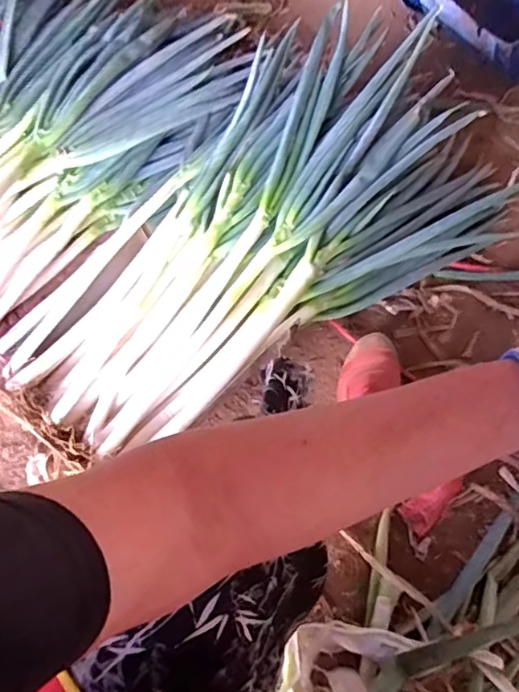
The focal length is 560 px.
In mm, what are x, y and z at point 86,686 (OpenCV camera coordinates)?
(-111, 220, 353)

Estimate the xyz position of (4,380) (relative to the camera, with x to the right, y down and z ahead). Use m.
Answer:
(-0.360, 0.050, 0.800)

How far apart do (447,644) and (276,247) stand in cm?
56.5

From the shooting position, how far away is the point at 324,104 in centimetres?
89.3

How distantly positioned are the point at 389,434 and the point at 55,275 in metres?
0.858

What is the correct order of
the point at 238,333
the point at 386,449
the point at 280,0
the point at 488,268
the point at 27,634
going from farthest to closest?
the point at 280,0, the point at 488,268, the point at 238,333, the point at 386,449, the point at 27,634

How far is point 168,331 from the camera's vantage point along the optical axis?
83.3 cm

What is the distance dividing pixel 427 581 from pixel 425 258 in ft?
1.652

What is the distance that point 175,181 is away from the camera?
93.0cm

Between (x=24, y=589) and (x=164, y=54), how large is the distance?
1145 mm

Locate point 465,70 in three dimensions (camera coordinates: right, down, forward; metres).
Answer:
(0.492, -0.653, 1.345)

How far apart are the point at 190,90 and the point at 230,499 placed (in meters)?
1.001

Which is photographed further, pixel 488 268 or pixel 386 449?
pixel 488 268

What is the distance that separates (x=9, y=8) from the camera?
1.219 meters

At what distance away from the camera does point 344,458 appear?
316 mm

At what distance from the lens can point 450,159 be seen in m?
1.038

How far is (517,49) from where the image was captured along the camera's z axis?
3.728 feet

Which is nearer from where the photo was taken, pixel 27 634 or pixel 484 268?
pixel 27 634

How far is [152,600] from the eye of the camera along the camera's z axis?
0.935 feet

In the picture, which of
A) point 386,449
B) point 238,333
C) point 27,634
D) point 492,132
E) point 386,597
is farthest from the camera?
point 492,132

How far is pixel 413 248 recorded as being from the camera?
0.863 meters

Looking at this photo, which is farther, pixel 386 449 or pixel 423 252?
pixel 423 252

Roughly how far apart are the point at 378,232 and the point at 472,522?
0.459 m
